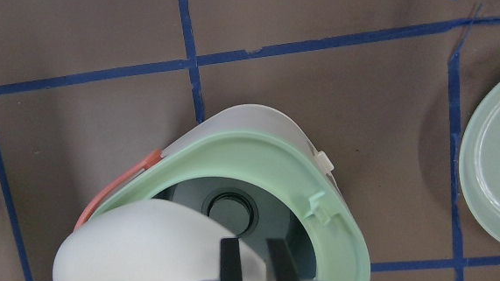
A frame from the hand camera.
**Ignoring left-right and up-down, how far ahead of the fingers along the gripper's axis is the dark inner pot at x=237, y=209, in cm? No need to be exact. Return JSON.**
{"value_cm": 22}

